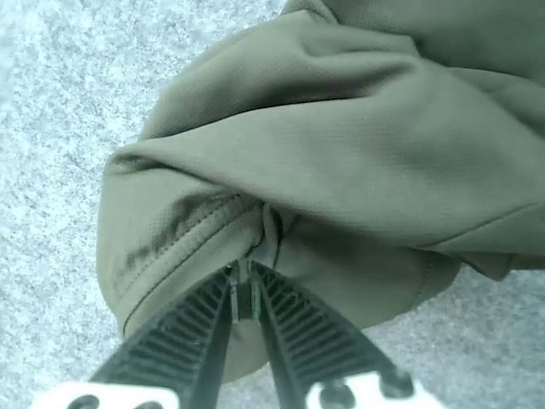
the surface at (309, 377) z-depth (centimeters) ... 9
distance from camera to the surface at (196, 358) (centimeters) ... 10
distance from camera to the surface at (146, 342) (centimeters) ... 10
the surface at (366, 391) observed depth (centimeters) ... 8
